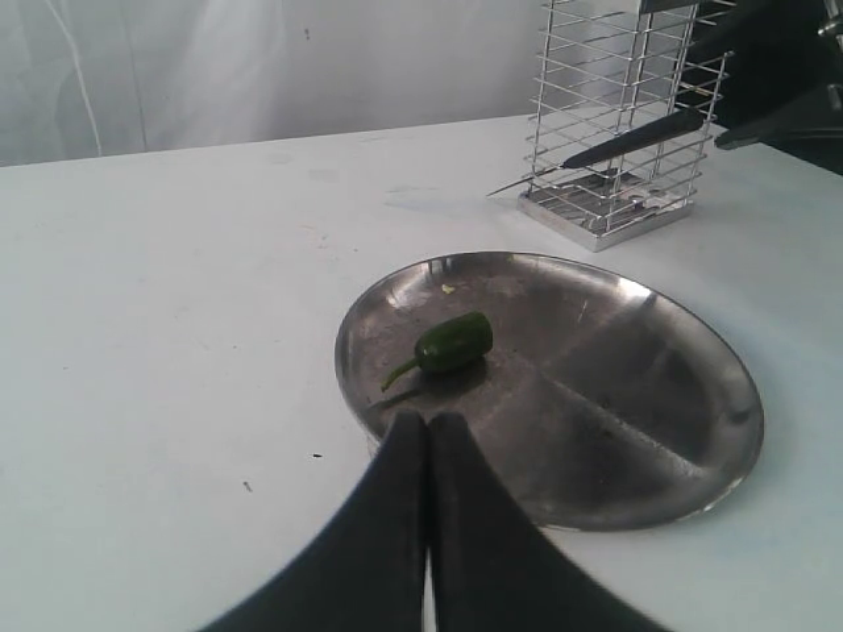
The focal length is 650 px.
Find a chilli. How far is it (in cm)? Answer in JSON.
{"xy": [453, 341], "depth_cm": 39.3}
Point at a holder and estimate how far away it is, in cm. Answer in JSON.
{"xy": [606, 198], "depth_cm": 61.4}
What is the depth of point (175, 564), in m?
0.276
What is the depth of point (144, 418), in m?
0.350
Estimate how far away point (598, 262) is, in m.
0.544
